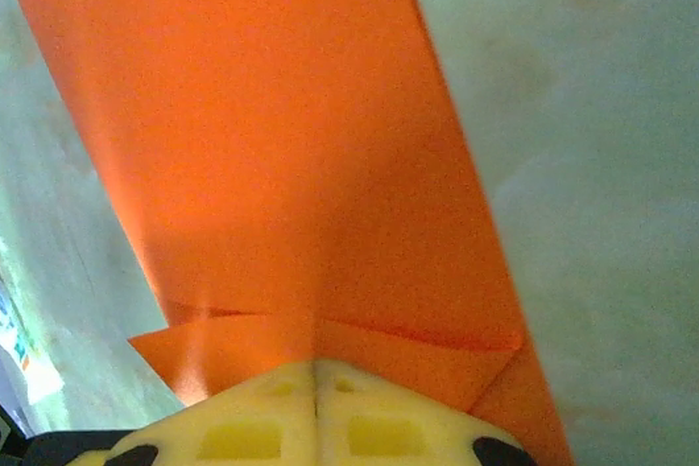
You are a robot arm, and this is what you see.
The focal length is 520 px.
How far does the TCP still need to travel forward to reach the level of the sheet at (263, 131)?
approximately 0.4 in
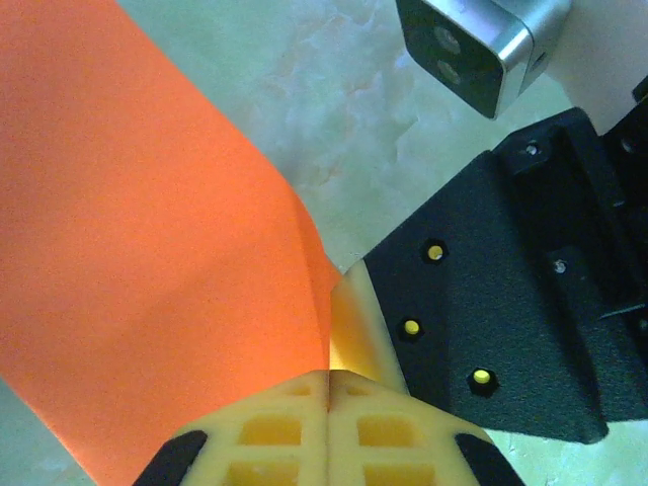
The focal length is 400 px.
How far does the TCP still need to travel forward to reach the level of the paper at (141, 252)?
approximately 1.7 in
